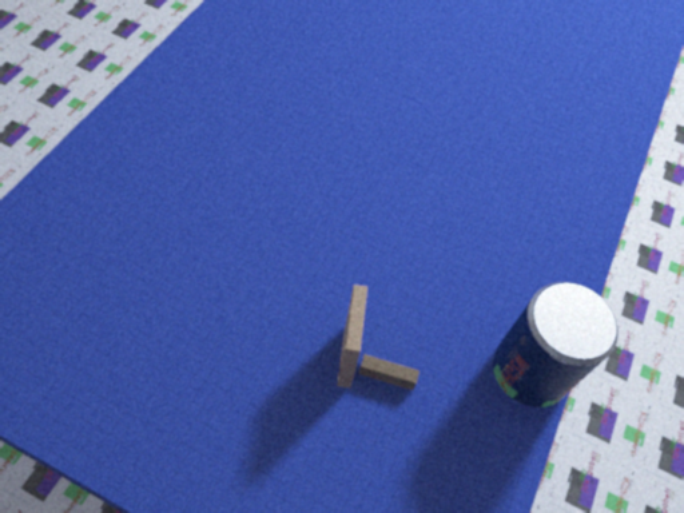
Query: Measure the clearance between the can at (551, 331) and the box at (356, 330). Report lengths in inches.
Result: 5.1
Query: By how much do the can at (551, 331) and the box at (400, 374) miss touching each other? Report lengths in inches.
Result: 2.9
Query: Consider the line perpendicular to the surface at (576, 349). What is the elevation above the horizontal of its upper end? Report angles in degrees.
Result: 90
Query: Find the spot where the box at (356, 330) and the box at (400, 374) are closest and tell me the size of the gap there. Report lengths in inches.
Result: 0.2
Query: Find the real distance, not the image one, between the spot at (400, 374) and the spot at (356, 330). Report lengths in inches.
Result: 3.2
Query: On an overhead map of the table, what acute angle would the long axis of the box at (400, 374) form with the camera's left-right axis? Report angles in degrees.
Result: 16
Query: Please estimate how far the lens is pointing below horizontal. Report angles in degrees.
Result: 58
